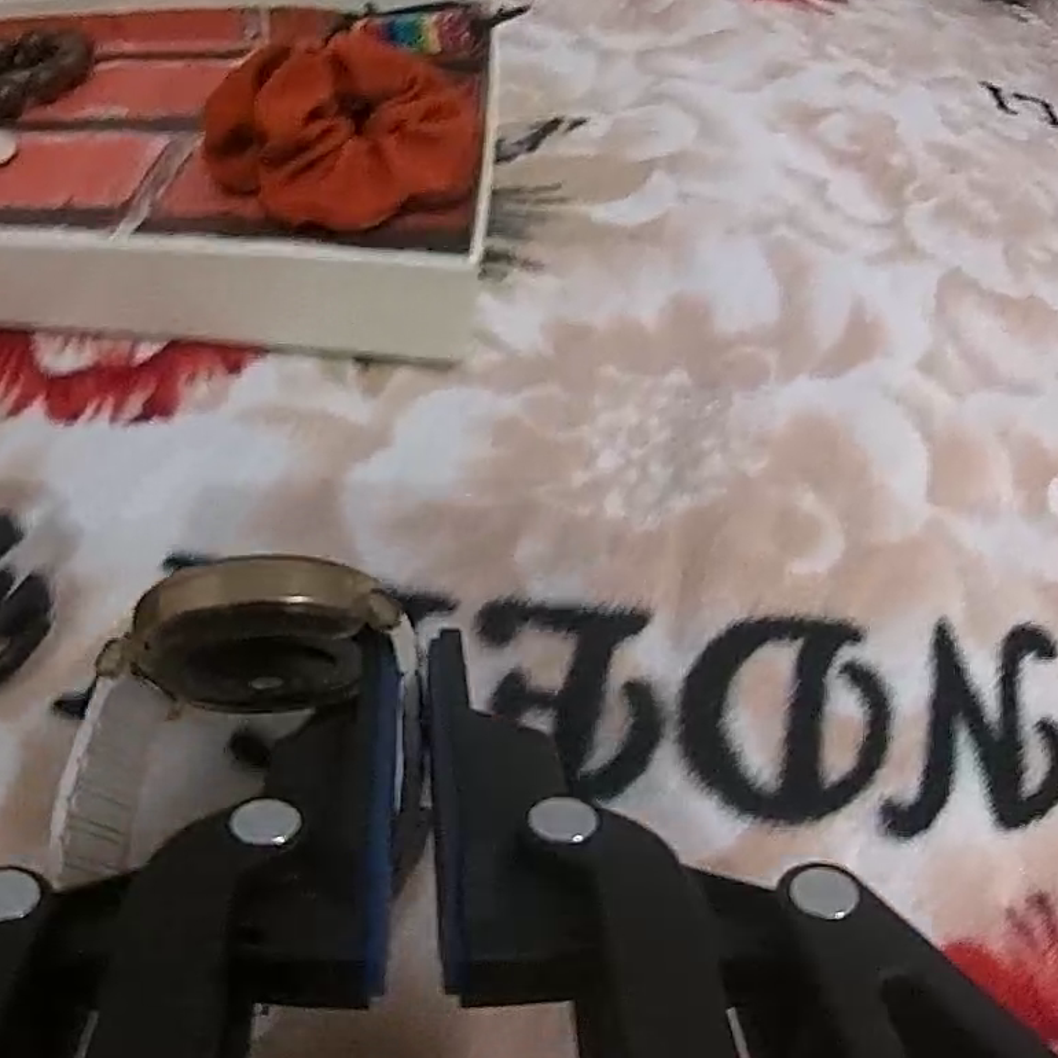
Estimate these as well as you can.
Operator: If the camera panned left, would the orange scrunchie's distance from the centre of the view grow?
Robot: no
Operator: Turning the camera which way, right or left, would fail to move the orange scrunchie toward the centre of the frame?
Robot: right
